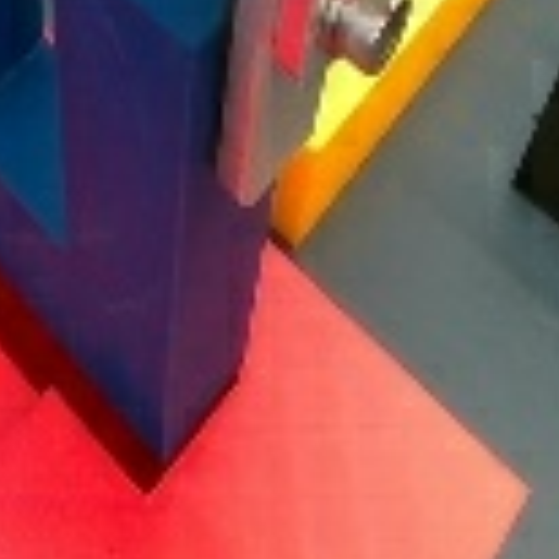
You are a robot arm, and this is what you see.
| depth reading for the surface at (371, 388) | 21.6 cm |
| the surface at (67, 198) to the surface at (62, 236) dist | 1.6 cm |
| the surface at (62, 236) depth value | 19.3 cm |
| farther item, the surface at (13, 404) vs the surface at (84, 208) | the surface at (13, 404) |
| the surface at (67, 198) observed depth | 17.8 cm |
